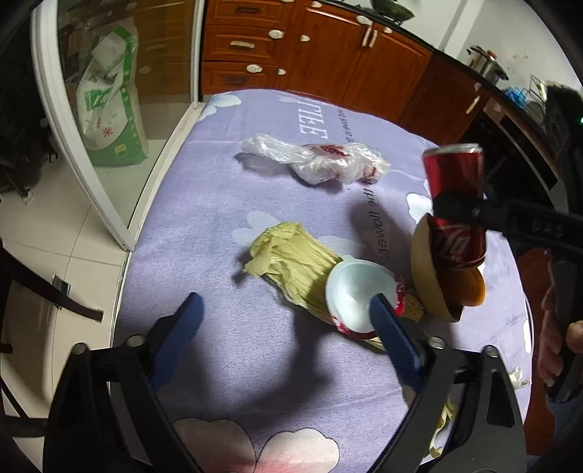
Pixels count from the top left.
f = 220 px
- farther target (the point at 391,216, the point at 229,66): the point at 229,66
- the point at 354,364-to-point at 118,148 depth gap: 0.531 m
- the point at 340,167 observed depth: 0.195 m
- 3D distance between the point at 229,66 and the point at 354,364: 1.308 m
